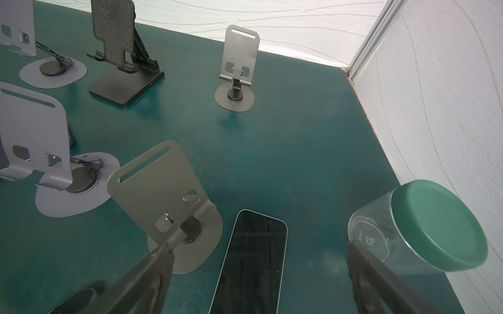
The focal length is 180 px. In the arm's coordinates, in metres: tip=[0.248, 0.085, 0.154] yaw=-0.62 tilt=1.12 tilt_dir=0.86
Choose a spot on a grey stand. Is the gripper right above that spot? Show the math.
Grey stand: pixel (163, 197)
Spot straight below the gripper: (233, 274)
Offset right in the picture ≈ -0.073 m
Offset up in the picture ≈ 0.047 m
Picture right, in the arm's axes = (cos(yaw), sin(yaw)) = (cos(-0.62), sin(-0.62)) = (0.814, -0.581)
Picture up, in the arm's axes = (-sin(yaw), cos(yaw)) = (0.581, 0.814)
Move = offset right × picture right + offset up × picture up = -0.073 × (0.814, -0.581) + 0.047 × (0.581, 0.814) = (-0.032, 0.081) m
New position = tip + move = (0.248, 0.085) + (-0.032, 0.081) = (0.216, 0.166) m
Length of the move = √((-0.032)² + 0.081²) = 0.087 m
Lined up (within 0.02 m)? 0.087 ≥ 0.02, so no
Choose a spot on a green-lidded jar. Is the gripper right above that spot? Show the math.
Green-lidded jar: pixel (418, 228)
Spot straight below the gripper: (233, 274)
Offset right in the picture ≈ 0.163 m
Offset up in the picture ≈ 0.029 m
Picture right, in the arm's axes = (cos(yaw), sin(yaw)) = (cos(-0.62), sin(-0.62)) = (0.814, -0.581)
Picture up, in the arm's axes = (-sin(yaw), cos(yaw)) = (0.581, 0.814)
Move = offset right × picture right + offset up × picture up = 0.163 × (0.814, -0.581) + 0.029 × (0.581, 0.814) = (0.150, -0.071) m
New position = tip + move = (0.248, 0.085) + (0.150, -0.071) = (0.398, 0.014) m
Length of the move = √(0.150² + (-0.071)²) = 0.166 m
Lined up (within 0.02 m)? 0.166 ≥ 0.02, so no
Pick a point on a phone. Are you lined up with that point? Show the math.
Phone: pixel (247, 291)
Spot straight below the gripper: (233, 274)
Offset right in the picture ≈ 0.015 m
Offset up in the picture ≈ -0.015 m
Picture right, in the arm's axes = (cos(yaw), sin(yaw)) = (cos(-0.62), sin(-0.62)) = (0.814, -0.581)
Picture up, in the arm's axes = (-sin(yaw), cos(yaw)) = (0.581, 0.814)
Move = offset right × picture right + offset up × picture up = 0.015 × (0.814, -0.581) + (-0.015) × (0.581, 0.814) = (0.003, -0.021) m
New position = tip + move = (0.248, 0.085) + (0.003, -0.021) = (0.251, 0.064) m
Length of the move = √(0.003² + (-0.021)²) = 0.021 m
Lined up (within 0.02 m)? 0.021 ≥ 0.02, so no
